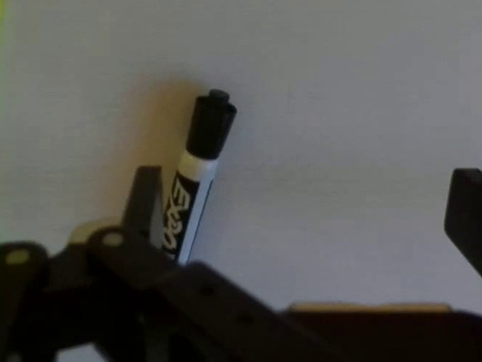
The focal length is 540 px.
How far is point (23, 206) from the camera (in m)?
0.257
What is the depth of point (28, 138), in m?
0.244
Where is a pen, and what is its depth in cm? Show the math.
Position in the image: (214, 111)
Edge pixels: (176, 169), (212, 180)
Size in pixels = sqrt((212 - 176)^2 + (180 - 169)^2) = 38 px
Physical size: about 1.8 cm
Depth = focal length * physical size / size in pixels = 540 * 1.8 / 38 = 25.6 cm
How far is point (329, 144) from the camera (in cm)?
25.4
